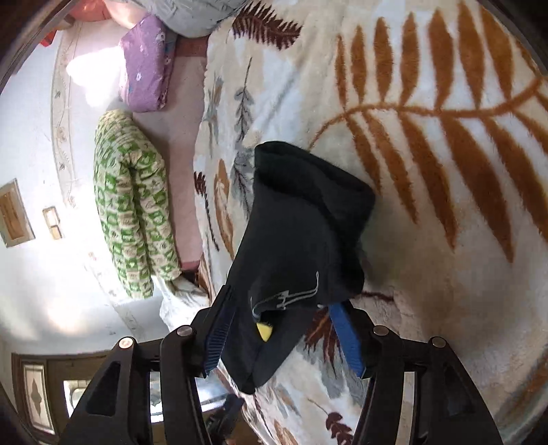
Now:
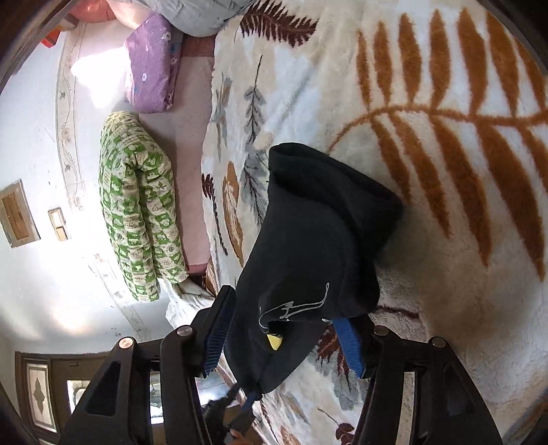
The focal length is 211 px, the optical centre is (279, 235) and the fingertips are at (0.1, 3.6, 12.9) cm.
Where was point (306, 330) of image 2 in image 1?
[295, 318]
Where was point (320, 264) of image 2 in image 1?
[305, 255]
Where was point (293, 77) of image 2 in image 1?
[279, 79]
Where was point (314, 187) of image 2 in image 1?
[296, 184]
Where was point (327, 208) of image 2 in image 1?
[309, 203]
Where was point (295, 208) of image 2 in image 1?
[279, 204]
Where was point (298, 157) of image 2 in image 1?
[280, 156]
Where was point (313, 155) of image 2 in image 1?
[295, 153]
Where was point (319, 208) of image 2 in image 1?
[301, 204]
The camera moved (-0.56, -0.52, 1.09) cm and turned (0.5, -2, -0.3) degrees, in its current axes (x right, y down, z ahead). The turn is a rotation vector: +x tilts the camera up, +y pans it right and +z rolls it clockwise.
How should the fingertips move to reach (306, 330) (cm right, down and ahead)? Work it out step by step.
Same point in image 1: (295, 318)
Lens distortion: small
Without the rotation = (295, 318) rotated by (-0.5, 2, 0.3) degrees = (302, 321)
Shift in y = 321 - 330 = -9 px, too small to triangulate
Depth: about 18.0 cm
Right of the camera: about 2.4 cm
Down from the camera: about 8.8 cm
From the fingertips = (right, down, depth) - fingertips = (2.4, 8.8, 18.0) - (0.1, 3.6, 12.9) = (2.3, 5.2, 5.1) cm
Between the fingers? no
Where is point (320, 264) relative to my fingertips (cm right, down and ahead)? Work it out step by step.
Same point in image 1: (305, 255)
Lens distortion: small
Without the rotation = (305, 255) rotated by (-0.5, 2, 0.3) degrees = (312, 257)
Shift in x = 312 - 320 = -8 px, too small to triangulate
Depth: about 12.3 cm
Right of the camera = (x - centre x) * depth / focal length = (320 - 279) * 12.3 / 211 = 2.4 cm
Down from the camera = (y - centre y) * depth / focal length = (264 - 235) * 12.3 / 211 = 1.7 cm
From the fingertips = (right, down, depth) - fingertips = (2.4, 1.7, 12.3) - (0.1, 3.6, 12.9) = (2.3, -1.9, -0.6) cm
Between the fingers? no
